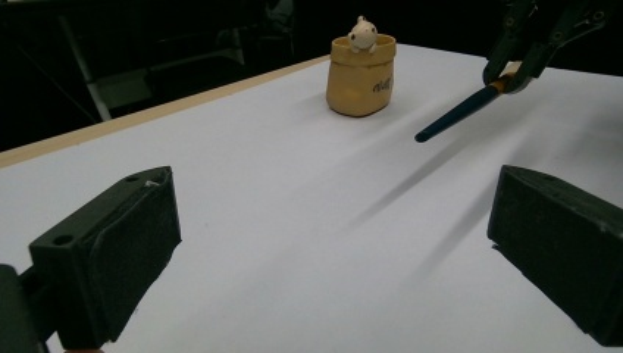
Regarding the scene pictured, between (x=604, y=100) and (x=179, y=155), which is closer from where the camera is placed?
(x=179, y=155)

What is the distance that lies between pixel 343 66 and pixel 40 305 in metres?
0.342

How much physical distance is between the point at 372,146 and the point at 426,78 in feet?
0.737

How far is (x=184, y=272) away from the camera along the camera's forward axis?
0.204 meters

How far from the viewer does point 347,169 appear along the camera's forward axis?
293 mm

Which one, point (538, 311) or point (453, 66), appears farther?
point (453, 66)

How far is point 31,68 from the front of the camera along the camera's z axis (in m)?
1.468

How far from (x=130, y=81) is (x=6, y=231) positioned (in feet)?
4.804

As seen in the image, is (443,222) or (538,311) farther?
(443,222)

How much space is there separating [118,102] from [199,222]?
5.056ft

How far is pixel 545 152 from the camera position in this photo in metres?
0.300

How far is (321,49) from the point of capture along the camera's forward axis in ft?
5.387

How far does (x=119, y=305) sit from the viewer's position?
66 millimetres

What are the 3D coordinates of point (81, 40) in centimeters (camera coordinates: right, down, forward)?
(-94.4, -55.9, 129.7)

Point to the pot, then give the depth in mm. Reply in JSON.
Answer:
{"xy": [360, 78], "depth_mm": 354}

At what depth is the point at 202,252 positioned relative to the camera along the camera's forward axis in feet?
0.716

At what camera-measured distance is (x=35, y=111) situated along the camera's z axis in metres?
1.554

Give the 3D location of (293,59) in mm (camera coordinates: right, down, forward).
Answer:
(-114, -721, 1964)

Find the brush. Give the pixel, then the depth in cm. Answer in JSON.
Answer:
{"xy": [460, 111], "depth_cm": 21.8}
